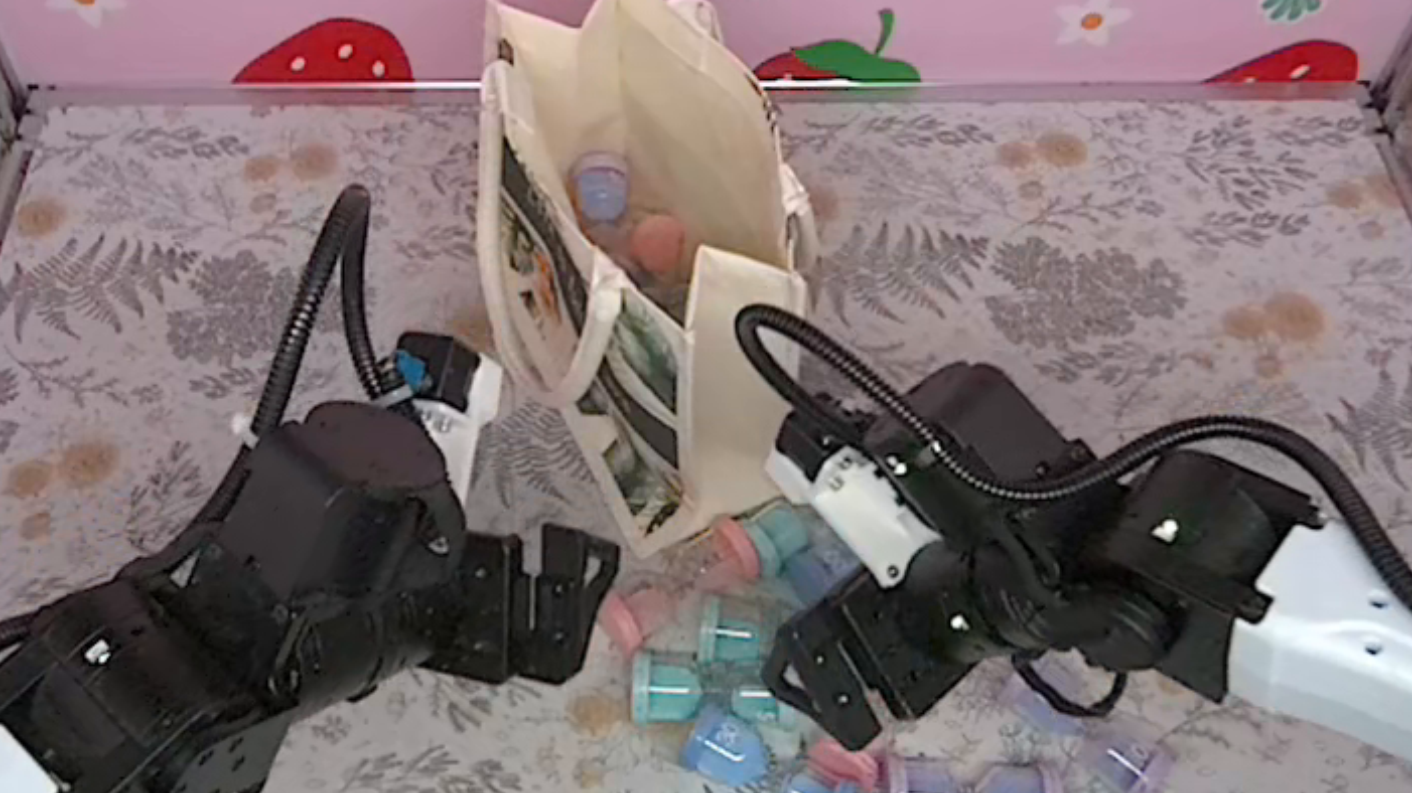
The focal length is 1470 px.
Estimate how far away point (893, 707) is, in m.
0.679
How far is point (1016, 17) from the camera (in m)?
1.221
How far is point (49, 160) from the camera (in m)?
1.198
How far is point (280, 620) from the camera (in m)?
0.524
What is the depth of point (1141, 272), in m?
1.123
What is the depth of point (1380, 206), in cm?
117.0
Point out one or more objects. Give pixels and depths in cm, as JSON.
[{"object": "purple hourglass right cluster", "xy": [1161, 783], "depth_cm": 85.8}]
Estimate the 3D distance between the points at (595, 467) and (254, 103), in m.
0.455
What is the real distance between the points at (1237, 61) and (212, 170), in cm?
86.8
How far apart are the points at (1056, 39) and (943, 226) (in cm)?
21.3
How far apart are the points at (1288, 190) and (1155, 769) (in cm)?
52.8
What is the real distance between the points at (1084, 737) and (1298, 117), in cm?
60.5
